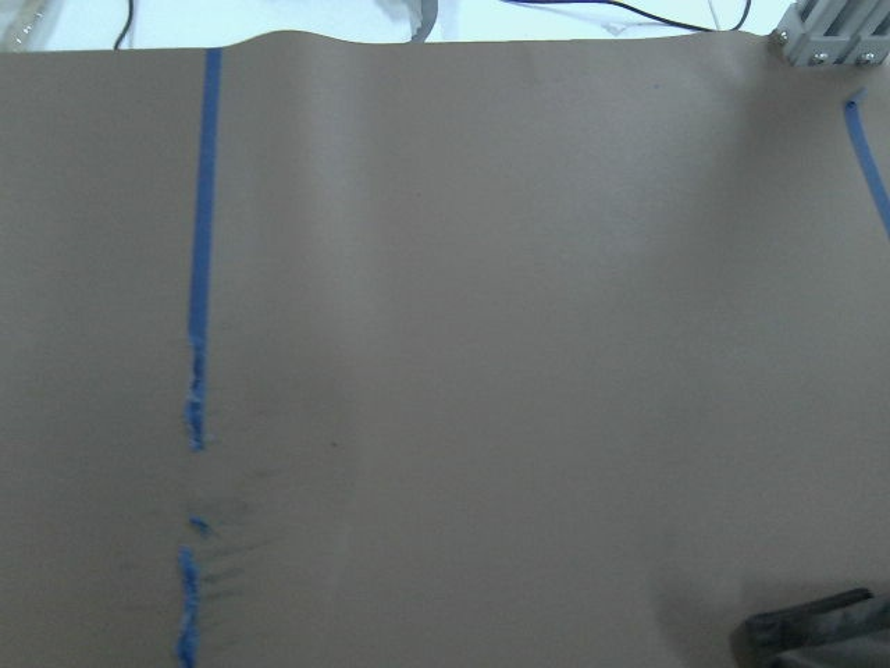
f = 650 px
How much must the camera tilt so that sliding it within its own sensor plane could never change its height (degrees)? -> 23
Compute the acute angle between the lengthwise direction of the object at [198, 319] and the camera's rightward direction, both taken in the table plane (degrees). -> 85
